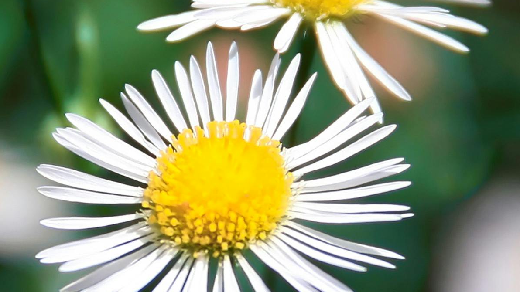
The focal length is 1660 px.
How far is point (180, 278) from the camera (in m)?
0.088
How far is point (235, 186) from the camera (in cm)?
8.8
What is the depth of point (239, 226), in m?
0.088
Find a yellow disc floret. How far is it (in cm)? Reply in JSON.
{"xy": [219, 188], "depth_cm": 8.8}
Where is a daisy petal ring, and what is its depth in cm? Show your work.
Position in the image: (217, 203)
Endpoints: (39, 255), (407, 165)
Apparent size = √((407 − 39)² + (255 − 165)²) = 379 px
Real size ≈ 2.0 cm
Depth = focal length × real size ÷ apparent size = 1660 × 2.0 ÷ 379 = 8.8 cm
